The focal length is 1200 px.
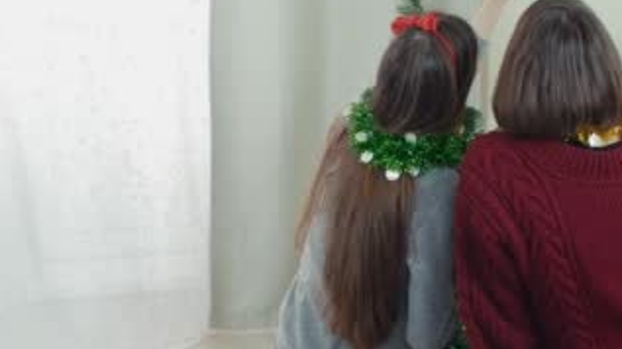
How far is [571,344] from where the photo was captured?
192cm

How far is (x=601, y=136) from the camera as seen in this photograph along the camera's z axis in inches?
77.9

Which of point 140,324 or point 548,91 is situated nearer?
point 548,91

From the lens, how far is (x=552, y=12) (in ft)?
6.30

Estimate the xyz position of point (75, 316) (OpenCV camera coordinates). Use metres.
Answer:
(-0.55, 0.34, 2.85)

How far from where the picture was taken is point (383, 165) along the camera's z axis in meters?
1.93

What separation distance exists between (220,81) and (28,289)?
0.69 metres

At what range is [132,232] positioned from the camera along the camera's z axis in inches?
114

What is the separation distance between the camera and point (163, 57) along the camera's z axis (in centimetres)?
291

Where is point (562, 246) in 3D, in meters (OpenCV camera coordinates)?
(0.39, 0.11, 1.88)

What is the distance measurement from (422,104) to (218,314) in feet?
4.44

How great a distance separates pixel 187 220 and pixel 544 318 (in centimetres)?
125

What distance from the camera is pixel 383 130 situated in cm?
195

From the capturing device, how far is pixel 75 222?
9.38 feet

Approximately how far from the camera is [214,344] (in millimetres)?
3002

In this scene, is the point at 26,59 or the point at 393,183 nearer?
the point at 393,183

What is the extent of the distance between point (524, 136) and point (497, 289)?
0.25 metres

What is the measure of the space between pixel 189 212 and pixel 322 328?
101 cm

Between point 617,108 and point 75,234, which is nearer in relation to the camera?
point 617,108

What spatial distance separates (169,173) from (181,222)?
0.13 metres

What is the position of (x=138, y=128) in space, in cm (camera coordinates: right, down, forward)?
(-41, -11, 290)
